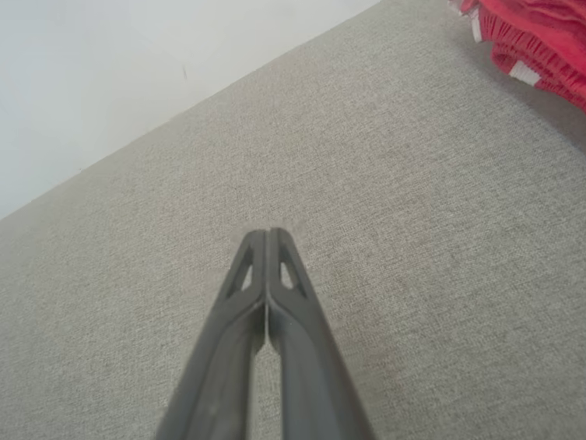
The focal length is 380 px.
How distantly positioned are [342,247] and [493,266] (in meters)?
0.07

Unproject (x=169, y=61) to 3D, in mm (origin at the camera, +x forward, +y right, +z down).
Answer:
(580, -188, -242)

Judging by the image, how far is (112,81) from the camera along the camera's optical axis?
586 mm

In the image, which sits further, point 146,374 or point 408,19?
point 408,19

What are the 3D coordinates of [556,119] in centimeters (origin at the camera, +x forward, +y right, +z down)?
(18.7, 12.7, -4.9)

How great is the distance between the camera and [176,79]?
0.60m

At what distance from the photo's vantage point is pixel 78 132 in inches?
24.66

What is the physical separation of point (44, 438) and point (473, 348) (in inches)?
8.62

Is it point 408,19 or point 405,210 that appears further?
point 408,19

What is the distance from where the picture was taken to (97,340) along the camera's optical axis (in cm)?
22.2

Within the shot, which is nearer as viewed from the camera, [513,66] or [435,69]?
[513,66]

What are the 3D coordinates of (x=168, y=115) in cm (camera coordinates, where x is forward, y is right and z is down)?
(62.9, -20.6, -17.3)

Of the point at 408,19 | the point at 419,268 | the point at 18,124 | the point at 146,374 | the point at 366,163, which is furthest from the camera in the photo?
the point at 18,124

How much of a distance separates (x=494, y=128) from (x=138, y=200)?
26.0cm

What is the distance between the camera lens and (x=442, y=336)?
0.487 ft

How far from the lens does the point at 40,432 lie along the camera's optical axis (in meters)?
0.20

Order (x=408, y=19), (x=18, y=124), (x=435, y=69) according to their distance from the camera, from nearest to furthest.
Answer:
(x=435, y=69), (x=408, y=19), (x=18, y=124)

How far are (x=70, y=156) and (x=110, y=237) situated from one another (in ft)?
1.48

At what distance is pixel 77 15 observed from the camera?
0.53 metres

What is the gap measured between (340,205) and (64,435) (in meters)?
0.19

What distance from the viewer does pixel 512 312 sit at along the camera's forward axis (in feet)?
0.47

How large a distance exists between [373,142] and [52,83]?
0.57 meters

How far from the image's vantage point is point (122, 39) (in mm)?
554
